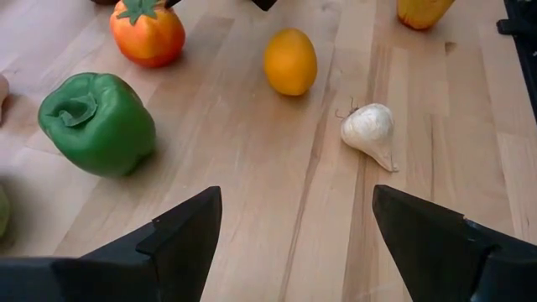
If a caption for this image read 'the lemon seen at (289, 59) is on the left, the green pepper seen at (94, 117) is on the right', would the caption contain an error? Yes.
Counting pixel columns from the left edge, does the green pepper seen at (94, 117) come after the middle column? No.
